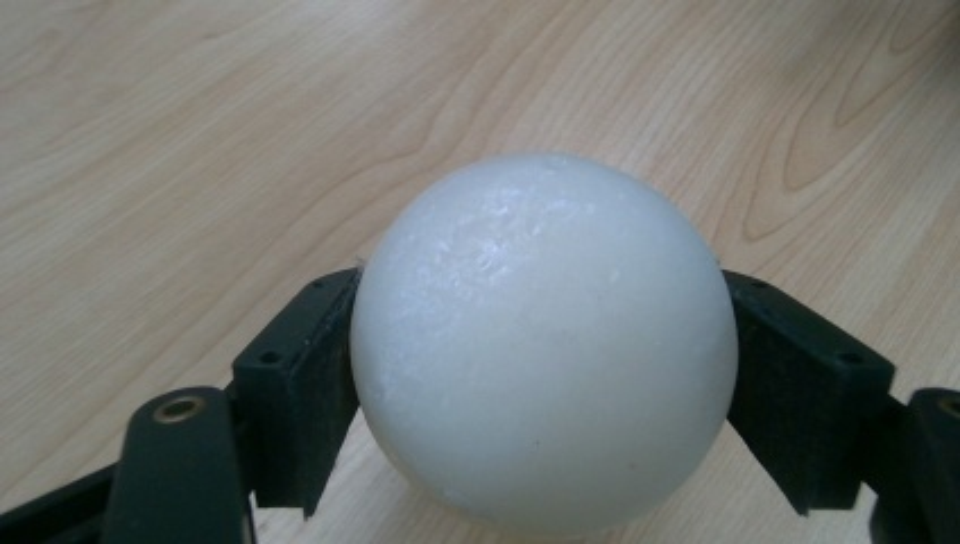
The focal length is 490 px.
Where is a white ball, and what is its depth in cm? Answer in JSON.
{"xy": [544, 334], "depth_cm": 6.8}
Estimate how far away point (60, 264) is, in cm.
17.3
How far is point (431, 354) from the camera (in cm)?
7.0
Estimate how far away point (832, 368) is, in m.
0.065
